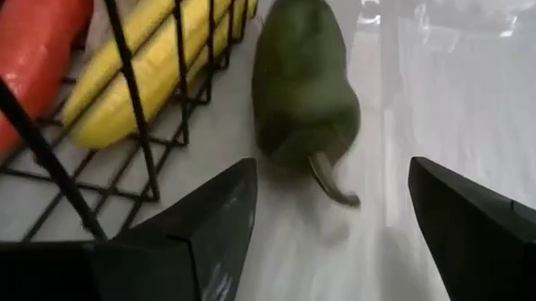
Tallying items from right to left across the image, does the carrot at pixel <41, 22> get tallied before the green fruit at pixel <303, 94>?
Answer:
no
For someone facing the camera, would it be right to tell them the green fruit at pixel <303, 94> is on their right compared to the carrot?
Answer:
no
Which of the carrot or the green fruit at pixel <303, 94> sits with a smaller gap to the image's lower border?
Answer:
the green fruit
